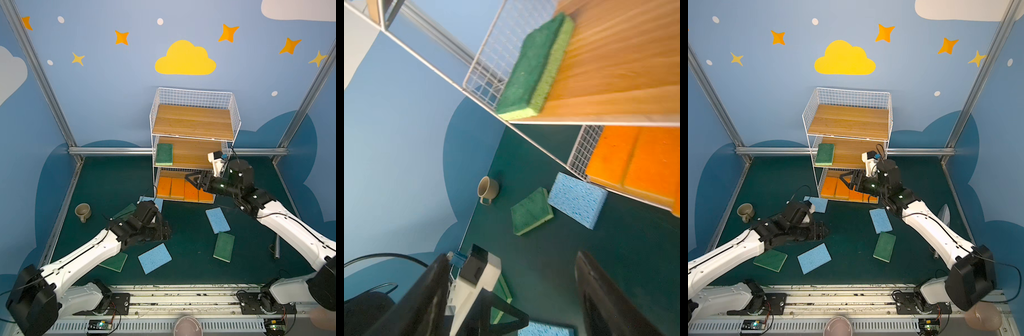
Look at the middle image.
* **the blue sponge at (577, 202) camera distance (m):** 0.393
* **the green sponge at (531, 210) camera distance (m):** 0.473
* **point-to-point distance the blue sponge at (577, 202)–the green sponge at (531, 210) (m):** 0.121
* **the green sponge at (531, 210) grip opening (m):** 0.078
